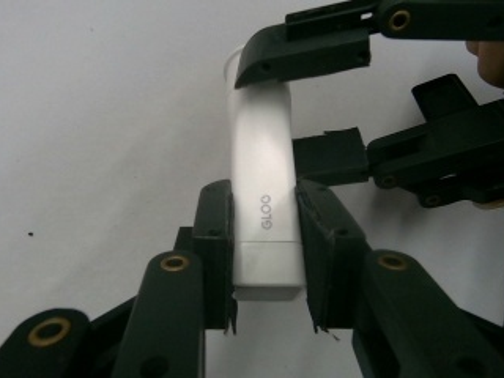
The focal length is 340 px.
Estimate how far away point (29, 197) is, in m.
0.164
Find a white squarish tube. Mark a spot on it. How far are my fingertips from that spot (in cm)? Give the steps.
Where the fingertips would meet: pixel (257, 211), depth ~ 11.4 cm
White squarish tube: pixel (268, 270), depth ~ 8.1 cm
Forward = object depth - fingertip depth = 8.1 - 11.4 = -3.3 cm
Right of the fingertips ~ 0.0 cm
Down from the fingertips ~ 1.2 cm
Total distance = sqrt(forward**2 + right**2 + down**2) = sqrt((-3.3)**2 + 0.0**2 + 1.2**2) = 3.5 cm
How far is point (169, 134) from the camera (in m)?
0.190
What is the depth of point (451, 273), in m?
0.163
